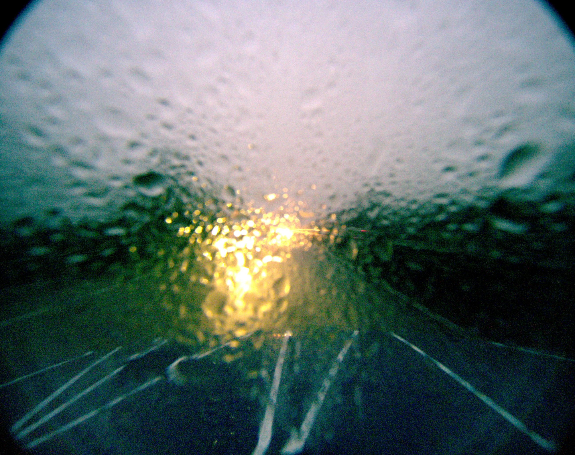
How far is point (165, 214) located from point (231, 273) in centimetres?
1587

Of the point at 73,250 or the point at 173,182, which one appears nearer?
the point at 73,250

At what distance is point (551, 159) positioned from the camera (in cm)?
1516

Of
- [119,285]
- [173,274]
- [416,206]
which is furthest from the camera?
[416,206]

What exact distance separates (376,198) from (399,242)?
146 ft

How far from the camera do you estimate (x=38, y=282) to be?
23.5 feet

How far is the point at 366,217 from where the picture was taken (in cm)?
5295

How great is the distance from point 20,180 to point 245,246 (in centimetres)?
1360

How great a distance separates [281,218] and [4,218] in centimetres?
1657

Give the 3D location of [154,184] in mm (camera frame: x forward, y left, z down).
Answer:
(20037, 13320, -4460)

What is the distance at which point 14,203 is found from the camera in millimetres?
11205

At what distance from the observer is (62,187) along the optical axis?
10.8 metres

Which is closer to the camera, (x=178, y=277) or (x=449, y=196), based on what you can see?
(x=178, y=277)

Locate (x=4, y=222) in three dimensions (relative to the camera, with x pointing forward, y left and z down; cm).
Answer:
(1083, 1523, -36)

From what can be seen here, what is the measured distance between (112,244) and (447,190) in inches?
1419

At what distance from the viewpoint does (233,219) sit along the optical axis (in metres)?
47.2

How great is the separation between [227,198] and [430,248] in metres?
40.6

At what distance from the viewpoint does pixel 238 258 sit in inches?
473

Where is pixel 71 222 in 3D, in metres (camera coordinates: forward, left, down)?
(12.93, 13.88, -0.49)

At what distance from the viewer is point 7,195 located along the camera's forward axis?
11172 mm

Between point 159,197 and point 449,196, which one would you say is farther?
point 449,196

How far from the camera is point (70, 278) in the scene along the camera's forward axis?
8092 mm

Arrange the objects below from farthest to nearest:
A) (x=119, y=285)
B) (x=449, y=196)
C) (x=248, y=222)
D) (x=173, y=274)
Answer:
(x=248, y=222) > (x=449, y=196) > (x=173, y=274) > (x=119, y=285)
